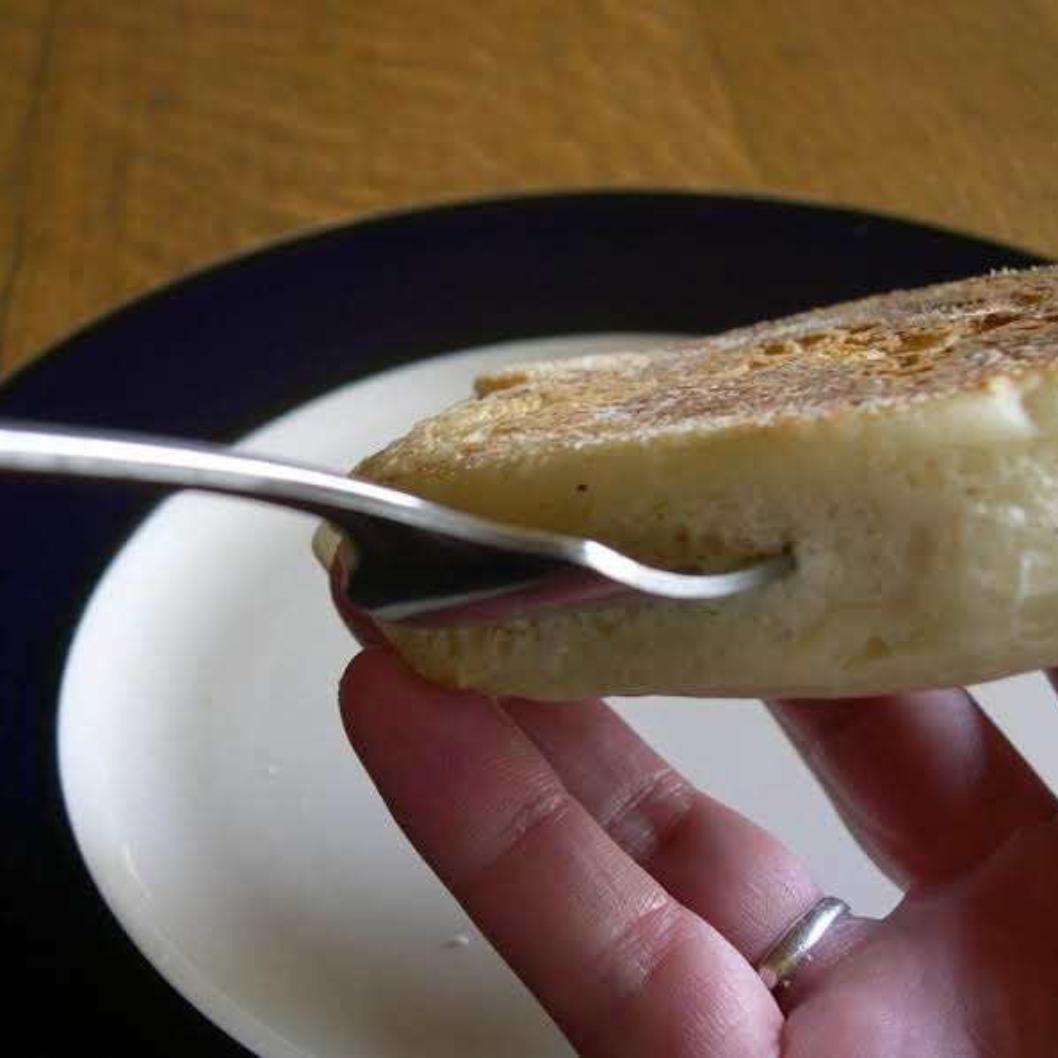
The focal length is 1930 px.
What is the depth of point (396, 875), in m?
0.32
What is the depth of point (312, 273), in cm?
40.3
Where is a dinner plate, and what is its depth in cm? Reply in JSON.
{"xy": [198, 656], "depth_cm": 35.3}
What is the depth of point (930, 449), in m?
0.24
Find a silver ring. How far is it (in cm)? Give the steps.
Position in the image: (798, 943)
Edges: (763, 984), (838, 898)
Size in pixels = √((838 − 763)² + (984 − 898)²) = 114 px
Physical size ≈ 1.7 cm
Distance from the camera = focal length × physical size / size in pixels = 1930 × 1.7 / 114 = 28.8 cm
